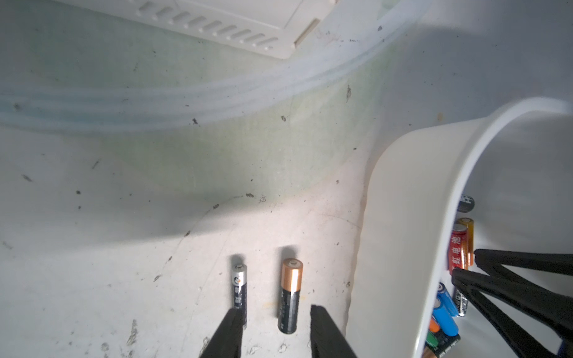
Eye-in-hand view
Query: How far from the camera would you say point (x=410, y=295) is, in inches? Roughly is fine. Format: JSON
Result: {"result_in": 4}
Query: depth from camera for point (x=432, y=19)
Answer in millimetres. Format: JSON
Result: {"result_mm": 151}
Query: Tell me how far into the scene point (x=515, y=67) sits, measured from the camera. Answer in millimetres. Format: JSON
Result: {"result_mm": 186}
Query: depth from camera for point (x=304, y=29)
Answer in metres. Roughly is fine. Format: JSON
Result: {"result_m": 0.09}
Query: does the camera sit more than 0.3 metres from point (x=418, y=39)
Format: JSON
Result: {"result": false}
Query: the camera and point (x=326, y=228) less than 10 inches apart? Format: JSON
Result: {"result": true}
